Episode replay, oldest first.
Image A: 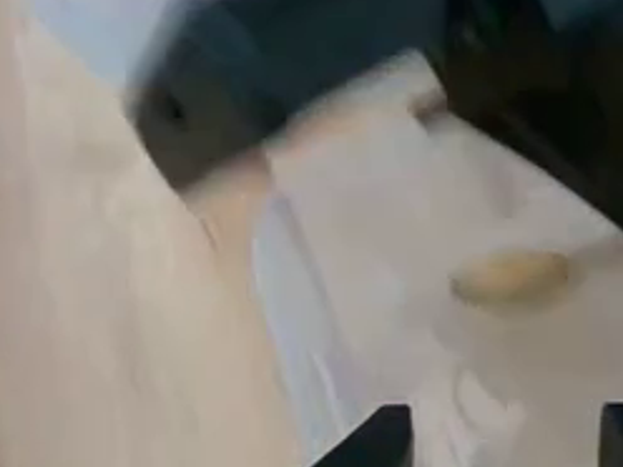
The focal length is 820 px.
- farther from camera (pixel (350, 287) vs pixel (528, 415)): Pixel (350, 287).
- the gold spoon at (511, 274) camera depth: 28.0 cm.
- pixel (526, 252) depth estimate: 28.2 cm.
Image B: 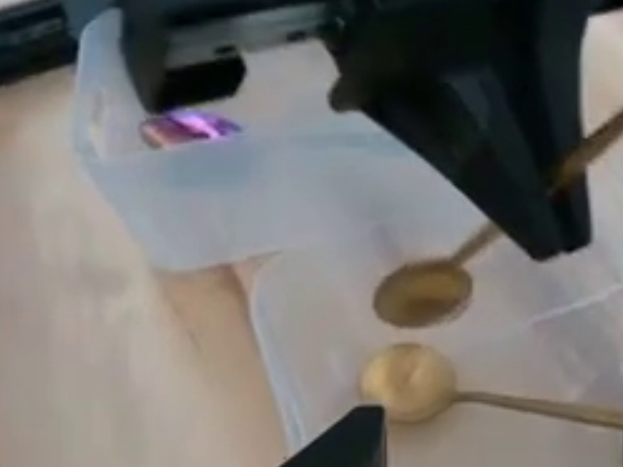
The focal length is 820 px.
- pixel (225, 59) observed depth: 22.4 cm.
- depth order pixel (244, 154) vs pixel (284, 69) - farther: Pixel (284, 69).
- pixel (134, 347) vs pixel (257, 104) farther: Pixel (257, 104).
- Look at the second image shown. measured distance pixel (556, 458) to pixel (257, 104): 31.5 cm.
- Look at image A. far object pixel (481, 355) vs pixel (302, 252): Pixel (302, 252).
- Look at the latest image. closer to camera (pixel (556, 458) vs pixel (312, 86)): Pixel (556, 458).
